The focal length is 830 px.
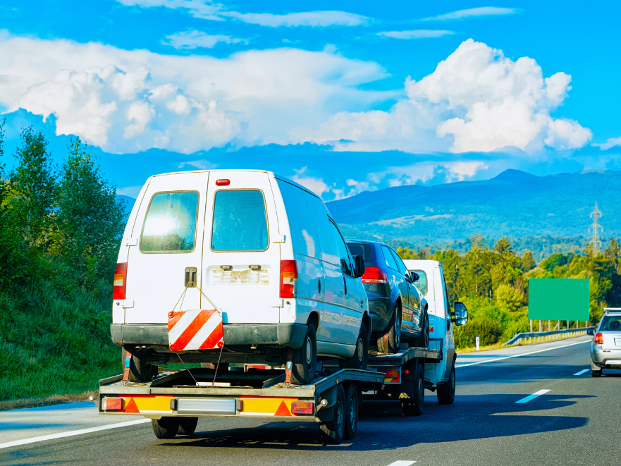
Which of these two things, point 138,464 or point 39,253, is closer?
point 138,464

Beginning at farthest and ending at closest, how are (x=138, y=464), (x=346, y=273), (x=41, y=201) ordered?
(x=41, y=201) → (x=346, y=273) → (x=138, y=464)

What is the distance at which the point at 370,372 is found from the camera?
9.80m

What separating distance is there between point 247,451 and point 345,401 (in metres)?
1.21

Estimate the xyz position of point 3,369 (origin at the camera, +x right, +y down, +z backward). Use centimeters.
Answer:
(-723, 320, -1953)

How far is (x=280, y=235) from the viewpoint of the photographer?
759 centimetres

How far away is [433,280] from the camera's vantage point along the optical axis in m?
14.5

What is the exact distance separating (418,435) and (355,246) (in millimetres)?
2828

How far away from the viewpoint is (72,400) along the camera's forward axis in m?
13.1

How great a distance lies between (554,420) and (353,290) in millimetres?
3869

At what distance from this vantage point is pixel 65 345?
78.7 ft

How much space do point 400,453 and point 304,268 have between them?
84.1 inches

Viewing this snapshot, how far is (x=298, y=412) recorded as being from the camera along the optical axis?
7.46 meters

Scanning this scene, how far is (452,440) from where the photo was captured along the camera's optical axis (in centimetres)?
934

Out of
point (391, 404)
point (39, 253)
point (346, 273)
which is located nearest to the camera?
point (346, 273)

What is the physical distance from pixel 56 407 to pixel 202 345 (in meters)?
5.68

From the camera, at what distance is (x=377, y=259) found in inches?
450

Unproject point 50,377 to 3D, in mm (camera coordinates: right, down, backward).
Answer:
(-6023, 3346, -19237)

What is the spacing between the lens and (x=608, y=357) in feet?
65.2

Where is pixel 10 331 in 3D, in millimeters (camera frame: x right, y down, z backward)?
(-8286, 2724, -22925)

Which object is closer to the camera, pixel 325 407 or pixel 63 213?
pixel 325 407

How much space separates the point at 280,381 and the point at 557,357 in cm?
2777

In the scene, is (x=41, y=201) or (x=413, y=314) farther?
(x=41, y=201)
